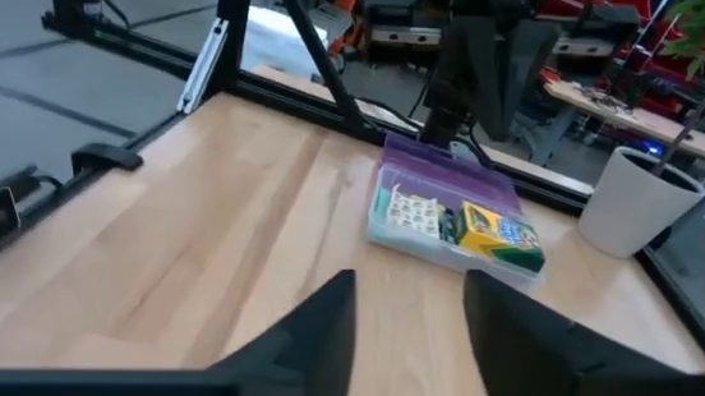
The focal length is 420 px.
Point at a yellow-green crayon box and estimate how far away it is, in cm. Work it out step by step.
Pixel: (491, 235)
Endpoints: (456, 221), (544, 254)
Apparent size = √((544 - 456)² + (254 - 221)²) = 94 px
True size ≈ 10.4 cm
Distance from the camera = focal length · true size / apparent size = 420 · 10.4 / 94 = 46.5 cm
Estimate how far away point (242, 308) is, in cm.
33.8
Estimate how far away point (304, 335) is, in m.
0.069
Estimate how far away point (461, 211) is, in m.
0.501
